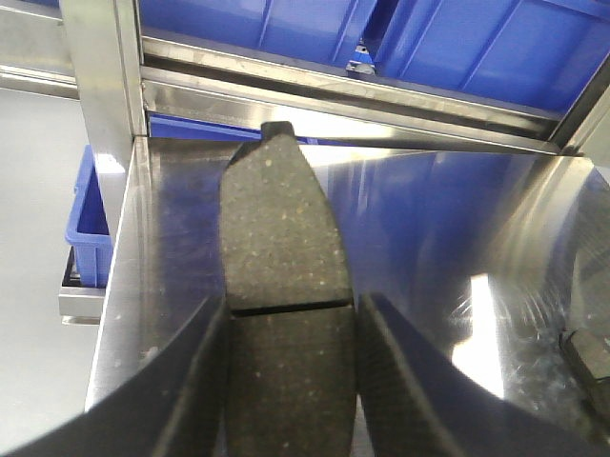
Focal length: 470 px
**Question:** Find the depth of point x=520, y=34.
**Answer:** ~62.6 centimeters

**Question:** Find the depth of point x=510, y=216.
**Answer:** ~56.3 centimeters

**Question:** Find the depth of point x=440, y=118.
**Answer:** ~65.6 centimeters

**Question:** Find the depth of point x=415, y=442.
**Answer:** ~6.3 centimeters

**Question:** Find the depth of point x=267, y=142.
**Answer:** ~13.2 centimeters

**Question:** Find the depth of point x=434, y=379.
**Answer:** ~7.8 centimeters

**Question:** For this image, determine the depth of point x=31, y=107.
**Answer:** ~183.1 centimeters

